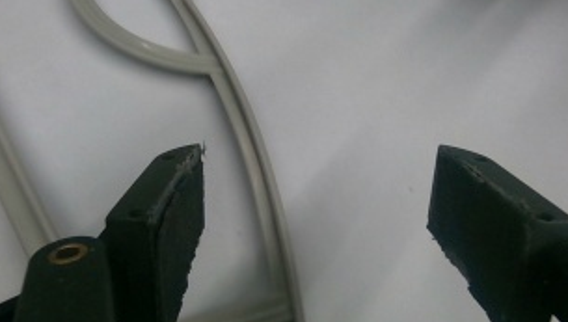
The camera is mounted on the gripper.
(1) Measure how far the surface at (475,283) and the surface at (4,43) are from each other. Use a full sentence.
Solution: A straight line from the surface at (475,283) to the surface at (4,43) would be 0.207 m long.
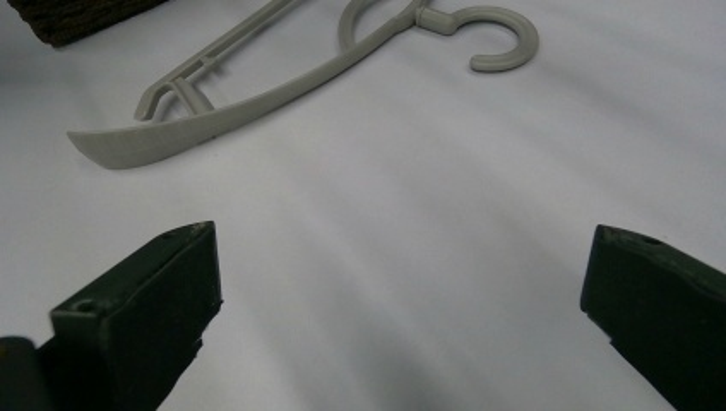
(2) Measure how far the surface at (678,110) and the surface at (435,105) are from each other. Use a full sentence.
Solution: A straight line from the surface at (678,110) to the surface at (435,105) would be 0.129 m long.
